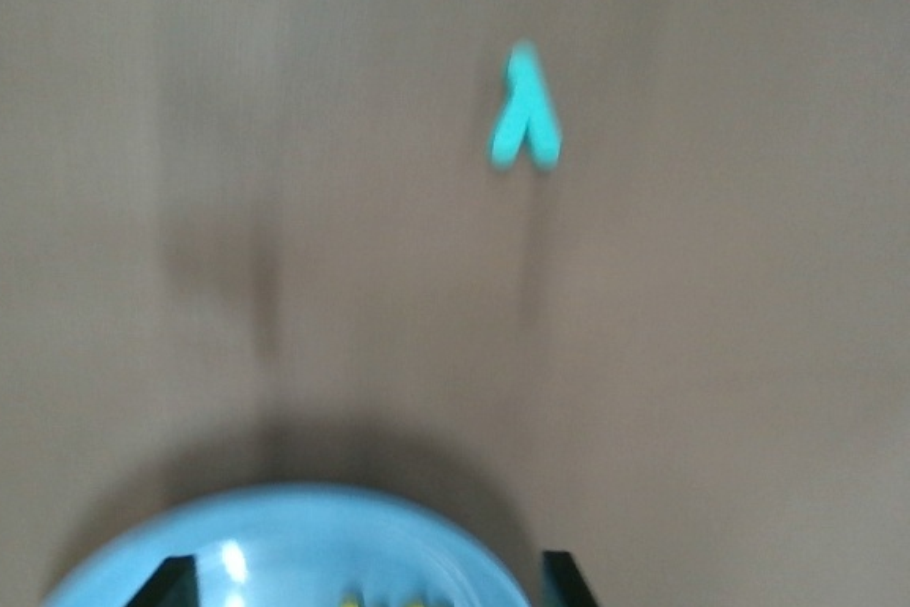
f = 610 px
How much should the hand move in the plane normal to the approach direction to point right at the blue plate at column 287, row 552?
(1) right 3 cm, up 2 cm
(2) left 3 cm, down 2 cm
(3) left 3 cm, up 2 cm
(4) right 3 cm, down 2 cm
2
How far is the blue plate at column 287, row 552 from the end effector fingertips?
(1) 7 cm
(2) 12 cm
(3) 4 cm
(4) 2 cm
1
